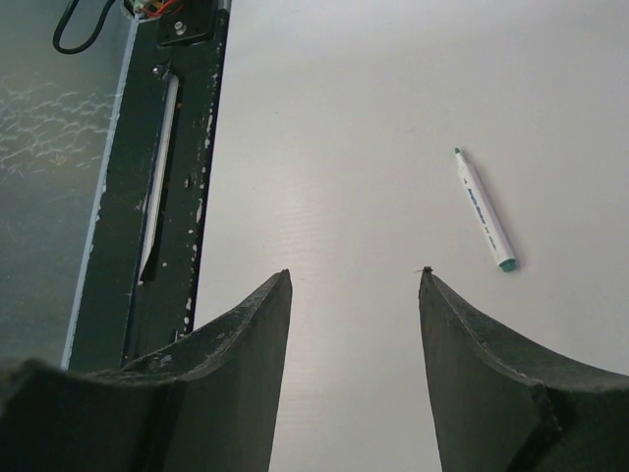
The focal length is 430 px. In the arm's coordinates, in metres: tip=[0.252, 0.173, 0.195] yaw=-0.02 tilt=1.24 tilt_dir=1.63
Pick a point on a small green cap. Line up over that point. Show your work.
Small green cap: pixel (510, 265)
Spot straight below the gripper: (413, 338)
Error right in the picture ≈ 0.076 m
Error up in the picture ≈ 0.052 m
Picture right, in the arm's axes = (cos(yaw), sin(yaw)) = (cos(-0.02), sin(-0.02)) = (1.000, -0.020)
Picture up, in the arm's axes = (-sin(yaw), cos(yaw)) = (0.020, 1.000)
Move = error right × picture right + error up × picture up = 0.076 × (1.000, -0.020) + 0.052 × (0.020, 1.000) = (0.077, 0.050) m
New position = tip + move = (0.252, 0.173) + (0.077, 0.050) = (0.329, 0.223) m
Length of the move = √(0.077² + 0.050²) = 0.092 m
Lined up to begin with (within 0.02 m)? 0.092 ≥ 0.02, so no
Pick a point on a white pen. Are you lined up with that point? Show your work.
White pen: pixel (485, 213)
Spot straight below the gripper: (413, 338)
Error right in the picture ≈ 0.061 m
Error up in the picture ≈ 0.093 m
Picture right, in the arm's axes = (cos(yaw), sin(yaw)) = (cos(-0.02), sin(-0.02)) = (1.000, -0.020)
Picture up, in the arm's axes = (-sin(yaw), cos(yaw)) = (0.020, 1.000)
Move = error right × picture right + error up × picture up = 0.061 × (1.000, -0.020) + 0.093 × (0.020, 1.000) = (0.063, 0.092) m
New position = tip + move = (0.252, 0.173) + (0.063, 0.092) = (0.315, 0.265) m
Length of the move = √(0.063² + 0.092²) = 0.112 m
Lined up (within 0.02 m)? 0.112 ≥ 0.02, so no
